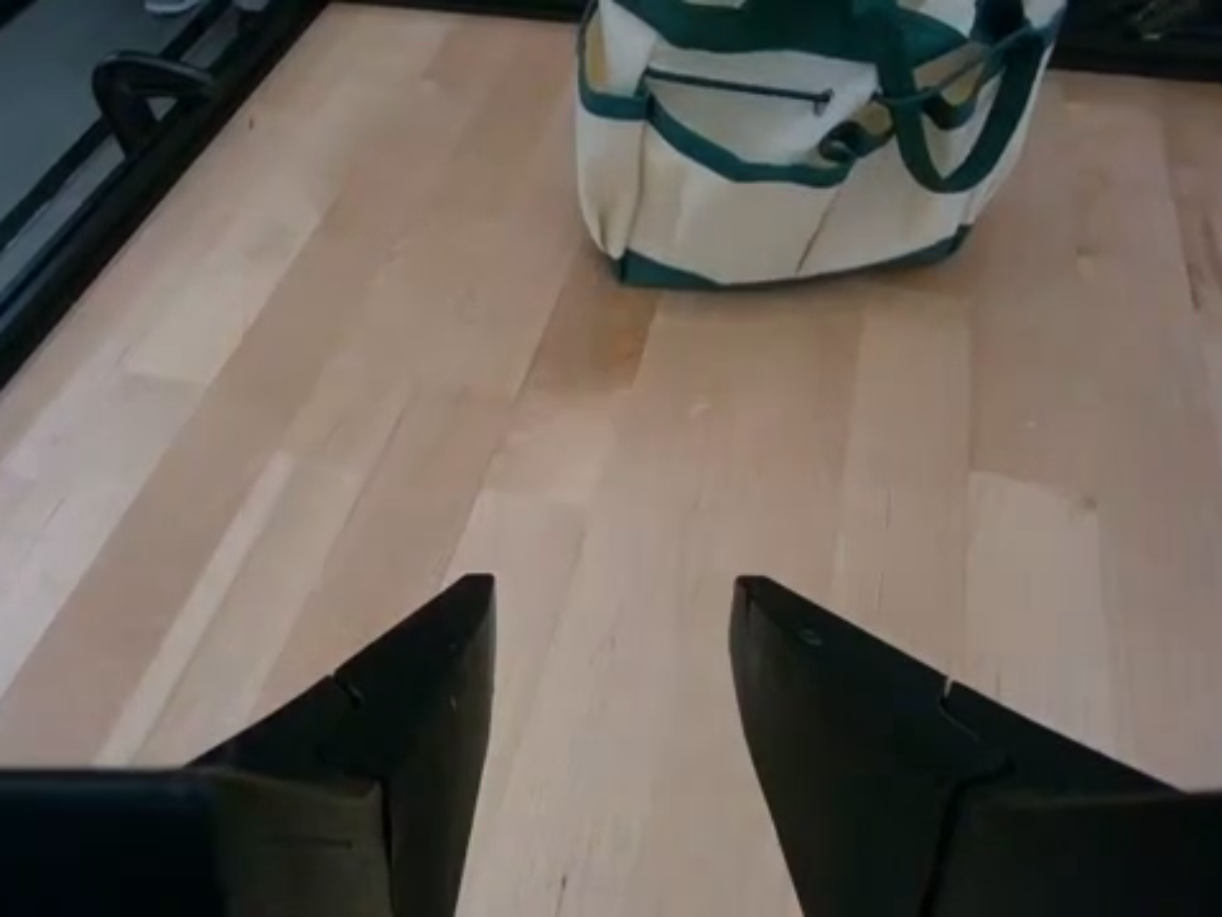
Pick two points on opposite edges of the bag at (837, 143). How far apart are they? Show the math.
Actual size ≈ 17.9 cm
Endpoints: (579, 143), (1022, 143)
Size in pixels = 1022 - 579 = 443 px
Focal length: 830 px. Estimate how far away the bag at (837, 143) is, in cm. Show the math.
Depth = focal length · actual size / size in pixels = 830 · 17.9 / 443 = 33.5 cm
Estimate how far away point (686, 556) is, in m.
0.316
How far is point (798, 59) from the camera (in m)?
0.298
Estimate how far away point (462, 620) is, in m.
0.088
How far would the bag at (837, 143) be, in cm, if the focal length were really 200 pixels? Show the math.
Depth = focal length · actual size / size in pixels = 200 · 17.9 / 443 = 8.1 cm
